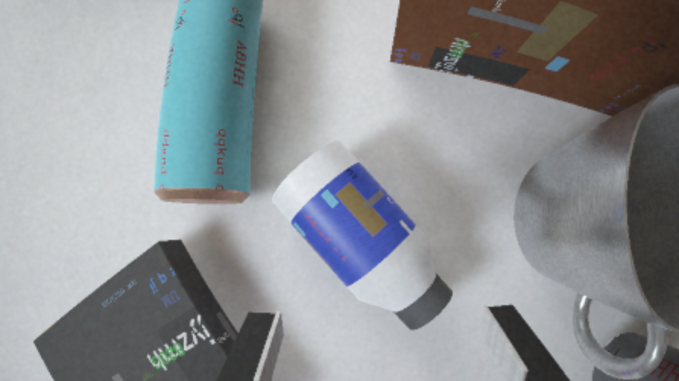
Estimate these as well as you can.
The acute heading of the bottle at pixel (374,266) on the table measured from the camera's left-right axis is 49°.
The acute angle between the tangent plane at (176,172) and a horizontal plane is 4°.
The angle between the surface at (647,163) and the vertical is 4°.
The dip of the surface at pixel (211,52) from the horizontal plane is 23°.
